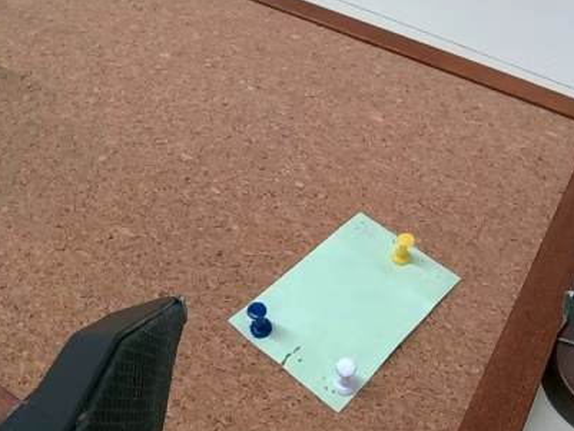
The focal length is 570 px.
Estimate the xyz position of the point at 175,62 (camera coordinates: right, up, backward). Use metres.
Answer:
(-0.058, 0.080, -0.308)

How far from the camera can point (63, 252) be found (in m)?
0.21

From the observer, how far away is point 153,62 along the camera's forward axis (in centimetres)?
30.7

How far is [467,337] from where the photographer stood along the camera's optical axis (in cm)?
19.4

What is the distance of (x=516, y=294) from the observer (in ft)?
0.68

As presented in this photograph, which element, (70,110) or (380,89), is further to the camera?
(380,89)

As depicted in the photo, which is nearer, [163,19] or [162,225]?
[162,225]

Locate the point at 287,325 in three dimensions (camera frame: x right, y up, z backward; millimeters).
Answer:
(0, -39, -195)

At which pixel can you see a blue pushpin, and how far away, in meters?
[258,321], 0.188 meters

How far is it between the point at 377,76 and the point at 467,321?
0.16 m

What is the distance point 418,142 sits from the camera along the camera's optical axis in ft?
0.89

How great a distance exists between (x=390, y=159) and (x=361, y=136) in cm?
2.0

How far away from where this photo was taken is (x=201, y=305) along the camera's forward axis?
200 mm

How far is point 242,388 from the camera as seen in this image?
17.8cm

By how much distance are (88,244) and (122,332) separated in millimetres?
147

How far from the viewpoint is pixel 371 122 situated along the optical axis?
27.9 cm

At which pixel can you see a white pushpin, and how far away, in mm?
[342, 374], 170 mm

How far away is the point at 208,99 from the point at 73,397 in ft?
0.77

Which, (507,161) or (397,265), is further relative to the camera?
(507,161)

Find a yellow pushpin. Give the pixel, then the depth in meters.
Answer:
[402, 248], 0.212 meters
